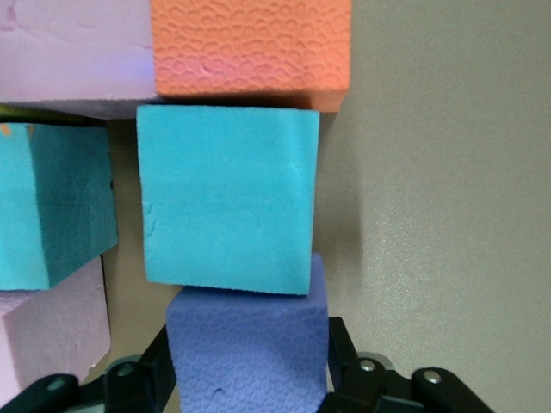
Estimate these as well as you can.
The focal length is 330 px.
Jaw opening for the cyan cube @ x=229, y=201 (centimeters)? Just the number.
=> 5.7
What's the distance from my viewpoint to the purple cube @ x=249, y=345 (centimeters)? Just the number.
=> 12.3
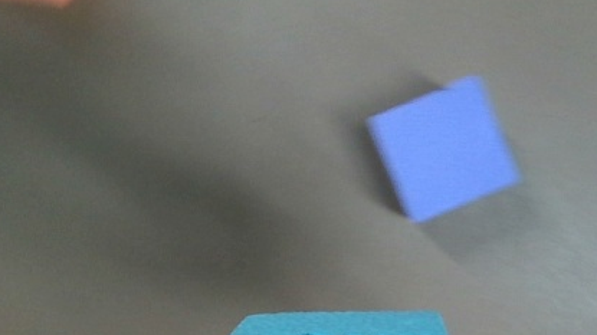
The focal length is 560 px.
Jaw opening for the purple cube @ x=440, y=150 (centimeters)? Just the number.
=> 6.3
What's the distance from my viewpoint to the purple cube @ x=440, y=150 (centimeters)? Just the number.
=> 28.7
